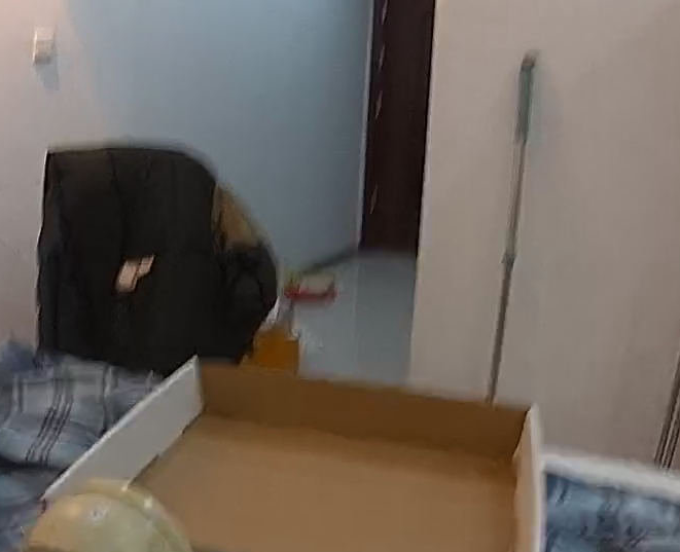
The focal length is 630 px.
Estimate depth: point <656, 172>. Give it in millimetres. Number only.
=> 1468
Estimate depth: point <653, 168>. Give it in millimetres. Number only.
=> 1469
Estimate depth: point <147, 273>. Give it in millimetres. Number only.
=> 1515
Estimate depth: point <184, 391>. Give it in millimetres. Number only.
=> 422
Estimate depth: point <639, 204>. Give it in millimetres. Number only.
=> 1499
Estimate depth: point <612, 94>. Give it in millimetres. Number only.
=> 1485
